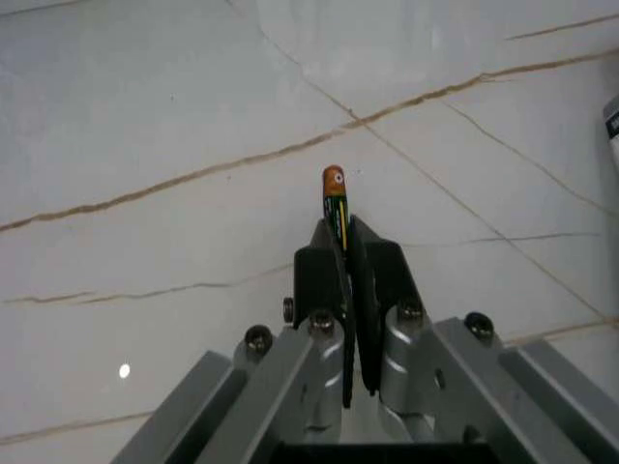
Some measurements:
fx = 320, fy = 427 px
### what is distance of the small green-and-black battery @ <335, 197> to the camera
Approximately 13.5 centimetres.

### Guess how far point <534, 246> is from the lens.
Approximately 12.6 centimetres.

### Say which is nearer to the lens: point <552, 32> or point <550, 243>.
Point <550, 243>.

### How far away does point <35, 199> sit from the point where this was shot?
Approximately 19.0 centimetres.

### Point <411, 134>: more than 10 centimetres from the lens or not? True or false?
True.

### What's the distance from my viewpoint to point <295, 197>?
Approximately 15.9 centimetres.

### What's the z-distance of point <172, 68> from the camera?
Approximately 25.0 centimetres.

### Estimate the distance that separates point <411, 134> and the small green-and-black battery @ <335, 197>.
Approximately 6.3 centimetres.

